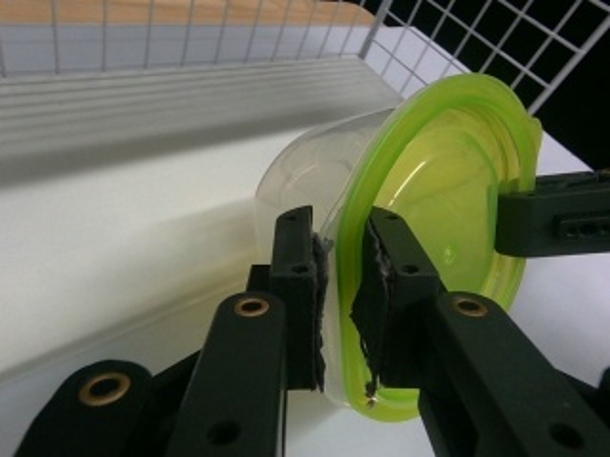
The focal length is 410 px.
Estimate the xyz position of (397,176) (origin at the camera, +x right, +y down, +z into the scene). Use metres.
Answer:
(0.032, -0.018, 0.144)

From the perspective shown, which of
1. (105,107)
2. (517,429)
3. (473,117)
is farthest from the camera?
(105,107)

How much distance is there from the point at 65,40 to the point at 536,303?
1.119 ft

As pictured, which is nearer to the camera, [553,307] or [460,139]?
[460,139]

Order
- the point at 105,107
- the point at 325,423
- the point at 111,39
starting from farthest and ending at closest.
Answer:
the point at 111,39 > the point at 105,107 > the point at 325,423

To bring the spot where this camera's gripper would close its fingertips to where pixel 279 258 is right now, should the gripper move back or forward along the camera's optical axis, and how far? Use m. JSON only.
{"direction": "back", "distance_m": 0.027}

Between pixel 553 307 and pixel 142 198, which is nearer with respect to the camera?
pixel 142 198

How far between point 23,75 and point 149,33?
0.290 ft

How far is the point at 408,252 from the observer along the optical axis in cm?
8.5

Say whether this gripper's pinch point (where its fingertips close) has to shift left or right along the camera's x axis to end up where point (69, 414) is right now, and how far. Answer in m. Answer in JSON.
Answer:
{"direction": "left", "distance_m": 0.038}

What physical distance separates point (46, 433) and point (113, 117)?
20.4cm

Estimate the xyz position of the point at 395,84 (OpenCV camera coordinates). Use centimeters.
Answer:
(8.1, -12.9, 37.1)

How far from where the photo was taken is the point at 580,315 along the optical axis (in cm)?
27.9

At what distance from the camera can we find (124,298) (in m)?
0.16

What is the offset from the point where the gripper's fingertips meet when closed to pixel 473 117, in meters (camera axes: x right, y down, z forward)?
(0.049, -0.044, 0.027)

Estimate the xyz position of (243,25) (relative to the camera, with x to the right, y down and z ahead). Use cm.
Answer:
(-5.4, -17.6, 35.5)

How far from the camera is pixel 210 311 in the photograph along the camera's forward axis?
0.18m

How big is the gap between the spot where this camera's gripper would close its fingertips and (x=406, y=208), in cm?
4.8

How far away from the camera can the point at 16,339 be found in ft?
0.45

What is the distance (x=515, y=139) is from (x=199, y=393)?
0.453ft

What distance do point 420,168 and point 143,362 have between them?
0.12m

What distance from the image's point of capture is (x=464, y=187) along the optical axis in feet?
0.51

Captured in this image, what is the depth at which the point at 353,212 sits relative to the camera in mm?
101

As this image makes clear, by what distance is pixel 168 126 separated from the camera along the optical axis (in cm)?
23.0

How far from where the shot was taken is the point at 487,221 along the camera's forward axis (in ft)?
0.53

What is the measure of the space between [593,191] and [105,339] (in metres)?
0.18

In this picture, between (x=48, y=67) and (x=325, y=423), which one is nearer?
(x=325, y=423)
